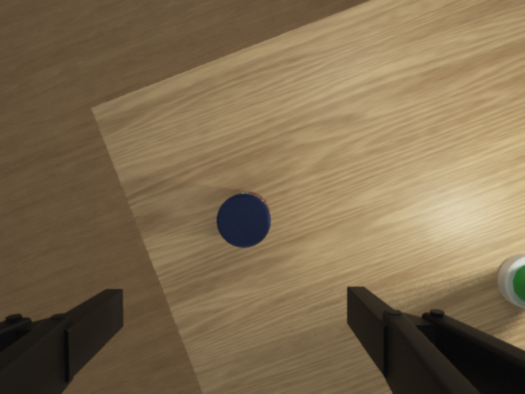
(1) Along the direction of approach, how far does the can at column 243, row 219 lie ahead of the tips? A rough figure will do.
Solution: ~29 centimeters
